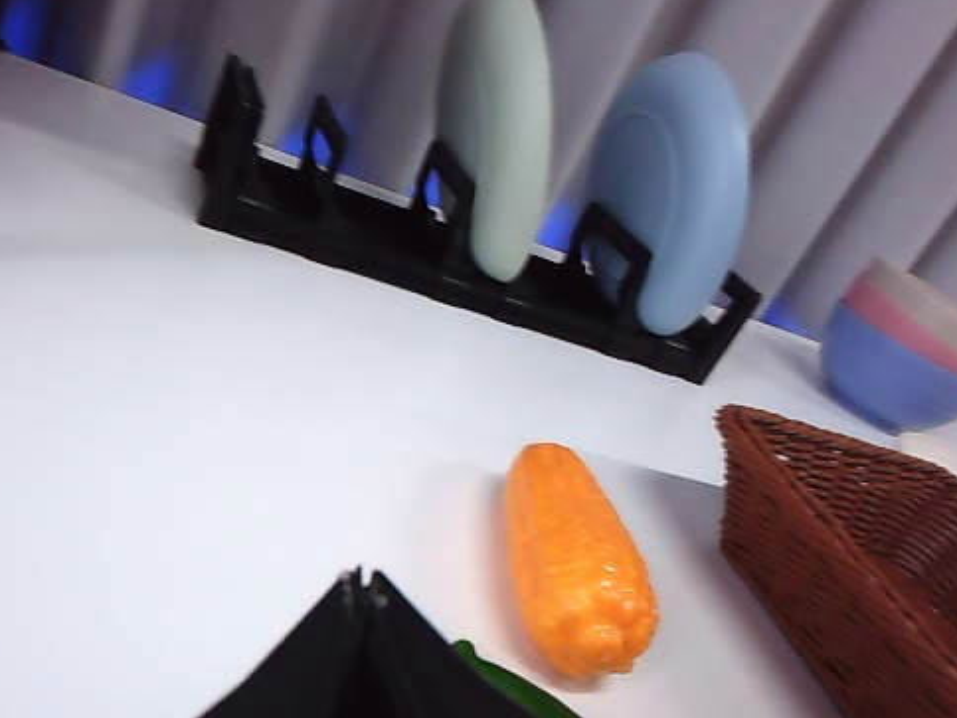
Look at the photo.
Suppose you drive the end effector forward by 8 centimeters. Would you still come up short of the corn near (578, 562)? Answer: Yes.
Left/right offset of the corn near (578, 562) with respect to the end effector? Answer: Right 7.7 centimeters.
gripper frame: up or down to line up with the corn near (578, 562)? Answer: Down.
